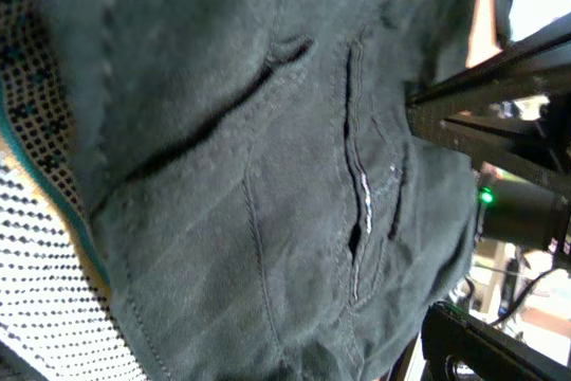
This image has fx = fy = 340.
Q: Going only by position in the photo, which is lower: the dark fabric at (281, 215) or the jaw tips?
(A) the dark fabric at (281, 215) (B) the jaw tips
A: B
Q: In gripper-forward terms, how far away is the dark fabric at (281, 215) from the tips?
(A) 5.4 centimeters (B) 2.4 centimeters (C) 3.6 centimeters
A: A
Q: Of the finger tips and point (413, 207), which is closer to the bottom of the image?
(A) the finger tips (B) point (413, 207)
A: A
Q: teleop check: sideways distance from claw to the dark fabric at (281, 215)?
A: right: 0.8 centimeters
